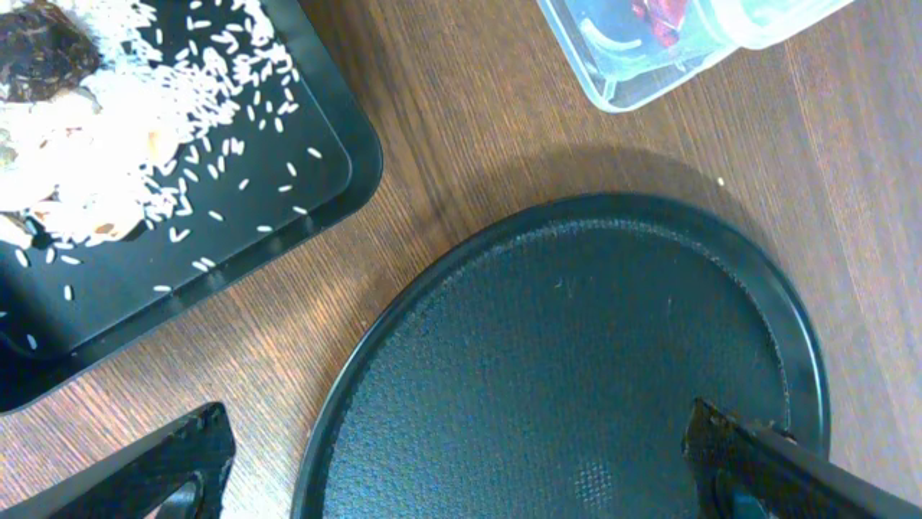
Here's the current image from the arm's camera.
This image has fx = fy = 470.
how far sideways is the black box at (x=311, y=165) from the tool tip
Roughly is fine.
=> Around 3 inches to the left.
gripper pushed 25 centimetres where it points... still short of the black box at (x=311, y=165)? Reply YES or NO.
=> NO
